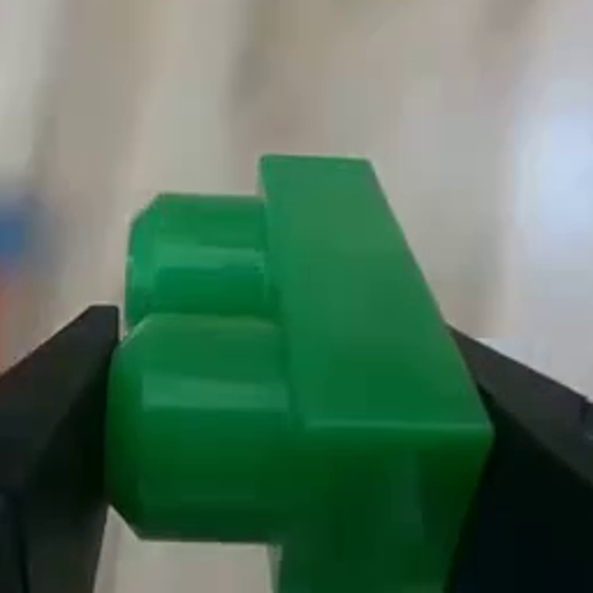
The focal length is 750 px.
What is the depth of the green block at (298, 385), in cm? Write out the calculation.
Real span ~ 3.8 cm
Edges: (110, 381), (476, 390)
Span in pixels = sqrt((476 - 110)**2 + (390 - 381)**2) = 366 px
Distance from the camera = focal length * real span / span in pixels = 750 * 3.8 / 366 = 7.8 cm
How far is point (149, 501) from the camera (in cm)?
7.5
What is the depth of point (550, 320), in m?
0.317
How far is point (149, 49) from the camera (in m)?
0.370
